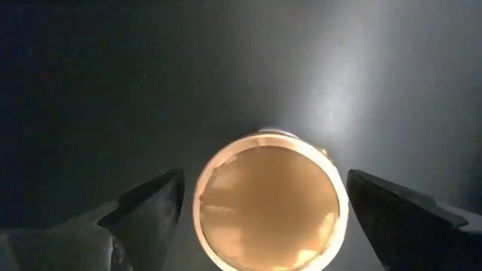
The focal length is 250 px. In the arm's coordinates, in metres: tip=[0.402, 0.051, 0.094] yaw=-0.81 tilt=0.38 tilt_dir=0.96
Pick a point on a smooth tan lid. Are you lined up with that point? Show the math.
Smooth tan lid: at (268, 199)
Going straight down, the gripper lands at: (268, 179)
Offset right in the image ~ -0.001 m
Offset up in the image ~ -0.005 m
Image right, in the arm's axes = (cos(yaw), sin(yaw)) = (cos(-0.81), sin(-0.81)) = (0.689, -0.724)
Image up, in the arm's axes = (-sin(yaw), cos(yaw)) = (0.724, 0.689)
Move = offset right * image right + offset up * image up = -0.001 * (0.689, -0.724) + (-0.005) * (0.724, 0.689) = (-0.004, -0.003) m
New position = tip + move = (0.402, 0.051) + (-0.004, -0.003) = (0.398, 0.048) m
Distance to move = sqrt((-0.004)**2 + (-0.003)**2) = 0.005 m
Lined up (within 0.02 m)? 0.005 < 0.02, so yes
